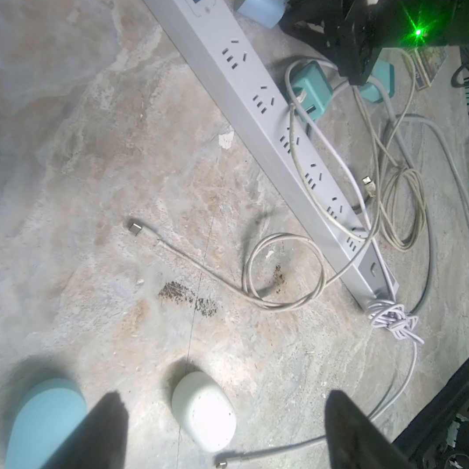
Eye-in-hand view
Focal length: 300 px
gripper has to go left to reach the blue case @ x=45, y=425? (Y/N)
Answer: Y.
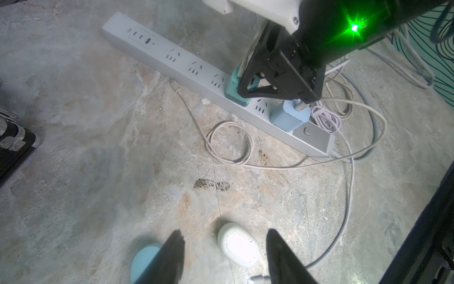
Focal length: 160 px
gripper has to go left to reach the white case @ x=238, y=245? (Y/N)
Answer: N.
